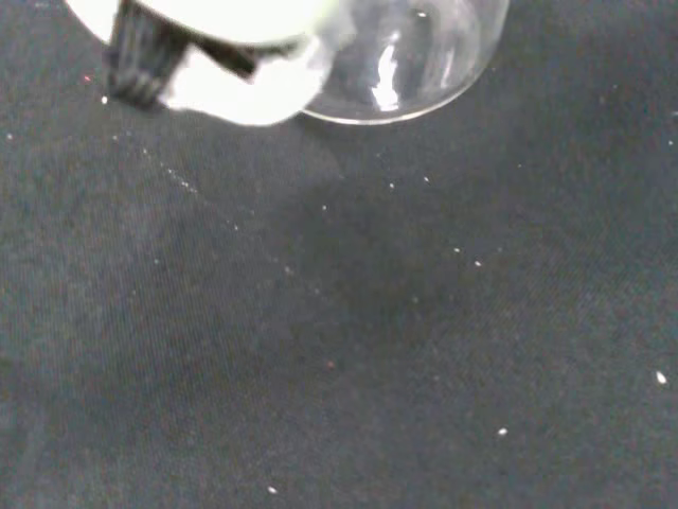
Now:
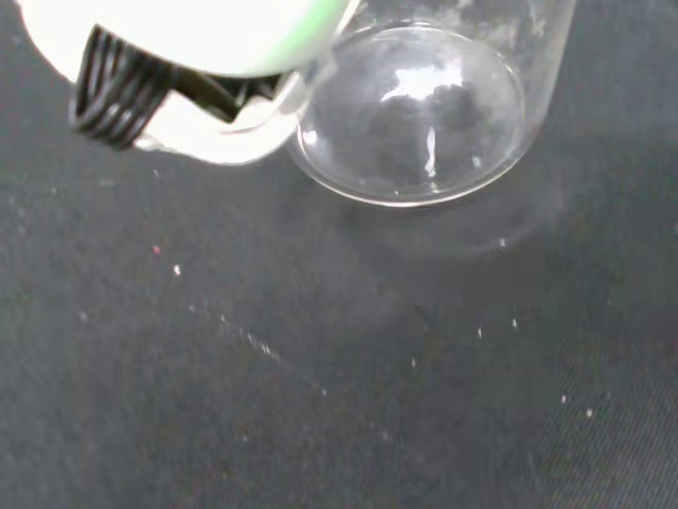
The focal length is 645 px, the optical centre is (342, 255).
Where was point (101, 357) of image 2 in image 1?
[24, 177]
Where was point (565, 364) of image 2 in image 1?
[465, 219]
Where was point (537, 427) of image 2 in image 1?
[428, 273]
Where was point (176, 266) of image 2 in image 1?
[104, 97]
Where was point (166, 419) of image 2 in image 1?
[83, 238]
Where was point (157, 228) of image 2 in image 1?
[88, 56]
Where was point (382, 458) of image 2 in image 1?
[282, 289]
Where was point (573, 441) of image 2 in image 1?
[458, 287]
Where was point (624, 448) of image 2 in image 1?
[503, 296]
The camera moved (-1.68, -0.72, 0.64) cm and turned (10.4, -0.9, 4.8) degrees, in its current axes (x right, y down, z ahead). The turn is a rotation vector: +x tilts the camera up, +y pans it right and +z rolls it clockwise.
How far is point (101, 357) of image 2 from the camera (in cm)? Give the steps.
In image 1: (24, 177)
Lens distortion: small
Without the rotation = (24, 177) rotated by (-10.4, 0.9, -4.8) degrees = (37, 321)
Shift in x = 37 - 101 = -64 px
Pixels from centre = 37 - 342 = -305 px
Depth = (focal length × move right - pixels from centre × move ahead) / shift = (645 × (-1.68) - (-305) × 0.64) / (-64) = (-1083.6 - (-195.2)) / (-64) = -888.4 / (-64) = 13.9 cm
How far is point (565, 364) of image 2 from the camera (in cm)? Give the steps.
In image 1: (465, 219)
Lens distortion: small
Without the rotation = (465, 219) rotated by (-10.4, 0.9, -4.8) degrees = (478, 326)
Shift in x = 478 - 565 = -87 px
Pixels from centre = 478 - 342 = 136 px
Depth = (focal length × move right - pixels from centre × move ahead) / shift = (645 × (-1.68) - 136 × 0.64) / (-87) = (-1083.6 - 87.04) / (-87) = -1170.64 / (-87) = 13.5 cm
